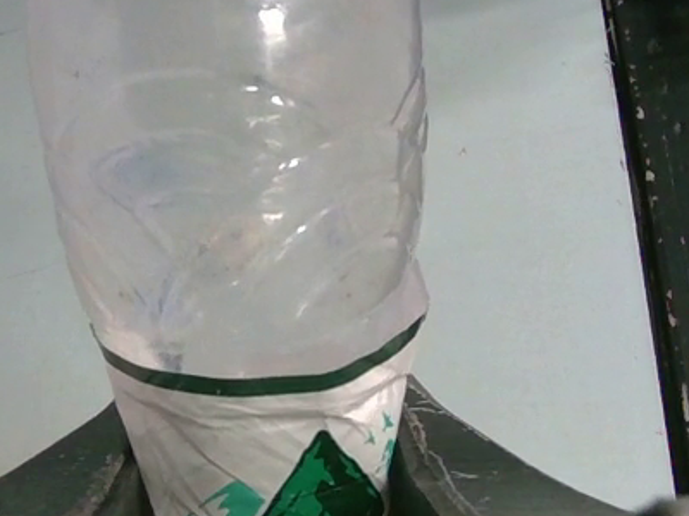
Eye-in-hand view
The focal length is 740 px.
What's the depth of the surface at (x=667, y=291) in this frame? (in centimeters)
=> About 30.3 centimeters
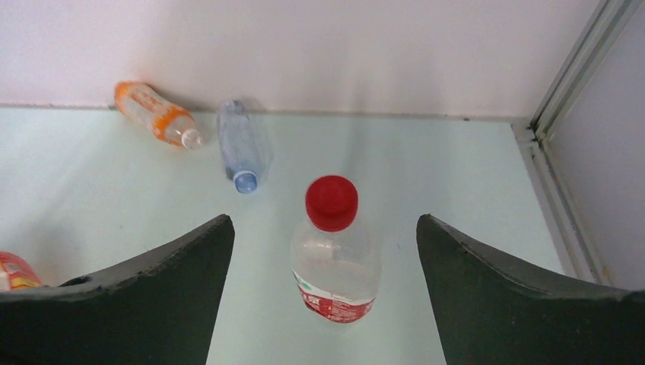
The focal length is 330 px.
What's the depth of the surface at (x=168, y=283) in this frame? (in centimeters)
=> About 9.1 centimeters
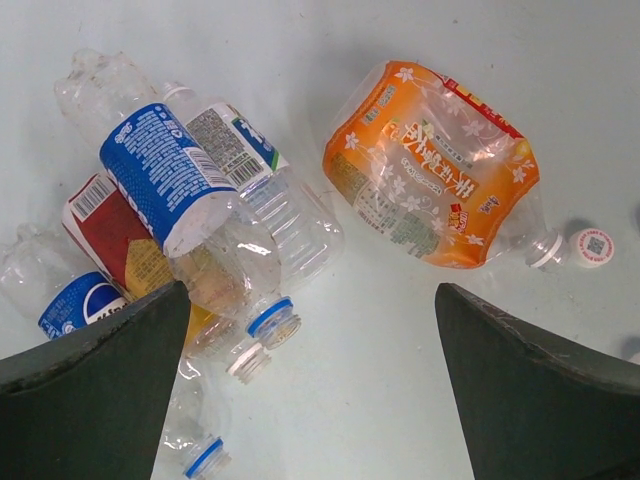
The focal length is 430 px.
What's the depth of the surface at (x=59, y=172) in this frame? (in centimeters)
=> About 37.8 centimeters
